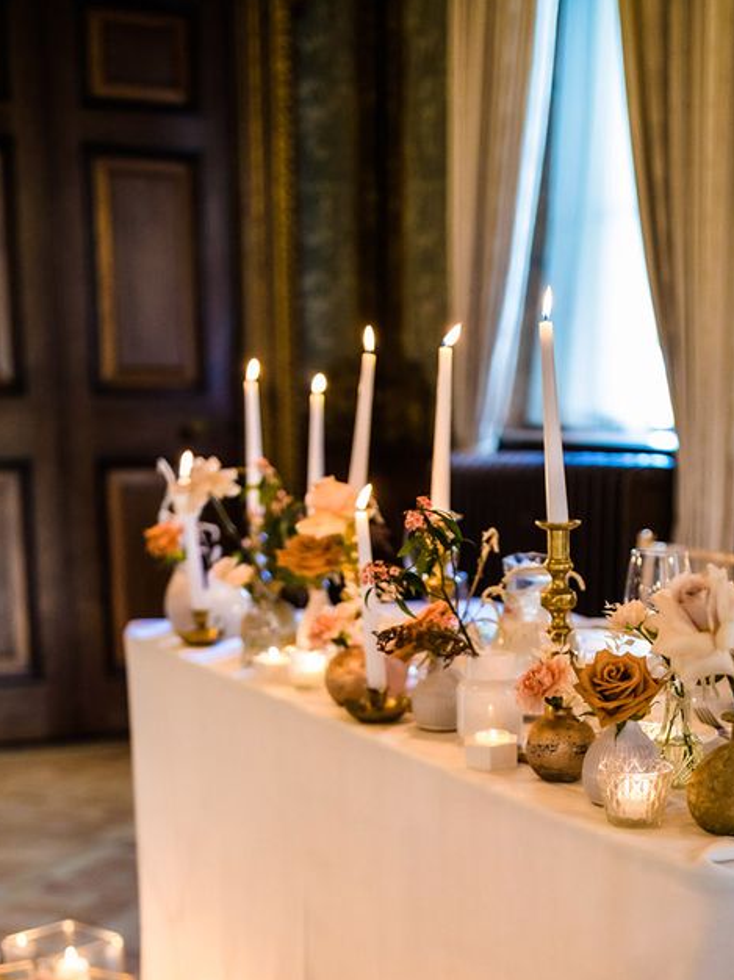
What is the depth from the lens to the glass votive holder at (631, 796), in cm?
108.2
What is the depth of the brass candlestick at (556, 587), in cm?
135.6
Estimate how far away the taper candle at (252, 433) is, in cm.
191.2
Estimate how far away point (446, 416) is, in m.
1.481
